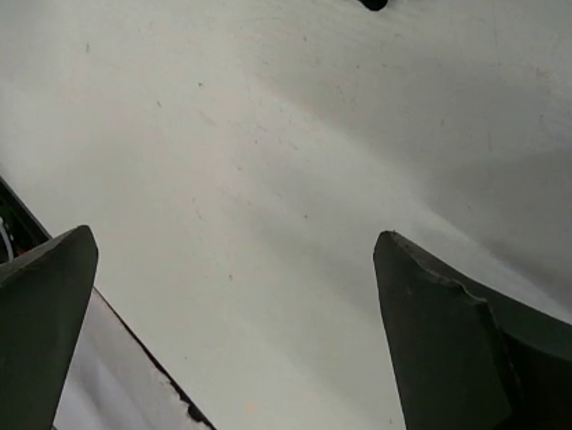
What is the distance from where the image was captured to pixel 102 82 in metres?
0.284

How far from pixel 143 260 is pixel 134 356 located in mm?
109

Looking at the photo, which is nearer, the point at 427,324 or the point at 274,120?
the point at 427,324

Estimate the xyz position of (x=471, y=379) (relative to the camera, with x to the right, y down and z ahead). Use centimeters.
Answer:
(3.0, 2.6, 9.0)

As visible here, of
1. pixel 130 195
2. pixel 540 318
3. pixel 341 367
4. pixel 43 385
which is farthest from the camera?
pixel 130 195

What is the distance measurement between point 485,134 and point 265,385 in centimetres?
18.2

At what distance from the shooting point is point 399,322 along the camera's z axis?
130 millimetres

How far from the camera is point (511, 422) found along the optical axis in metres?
0.077

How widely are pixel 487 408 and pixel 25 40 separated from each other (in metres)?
0.358

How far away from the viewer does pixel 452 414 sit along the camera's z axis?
98mm

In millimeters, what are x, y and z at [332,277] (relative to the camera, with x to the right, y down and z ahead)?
(17, 23, 209)

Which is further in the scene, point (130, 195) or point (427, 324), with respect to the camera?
point (130, 195)

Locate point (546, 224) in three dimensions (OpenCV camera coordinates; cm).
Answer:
(6.6, 0.2, 14.0)

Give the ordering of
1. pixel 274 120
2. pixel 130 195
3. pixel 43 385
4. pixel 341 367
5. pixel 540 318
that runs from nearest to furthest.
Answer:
pixel 540 318 < pixel 43 385 < pixel 274 120 < pixel 341 367 < pixel 130 195

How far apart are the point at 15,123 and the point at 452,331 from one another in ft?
1.355

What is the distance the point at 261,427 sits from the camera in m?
0.298

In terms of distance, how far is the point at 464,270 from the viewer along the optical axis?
0.163 m

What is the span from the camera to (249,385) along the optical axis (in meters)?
0.290

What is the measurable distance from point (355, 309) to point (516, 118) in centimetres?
9.7

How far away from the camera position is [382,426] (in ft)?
0.725

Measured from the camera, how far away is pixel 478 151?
145mm

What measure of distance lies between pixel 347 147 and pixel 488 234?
51 mm
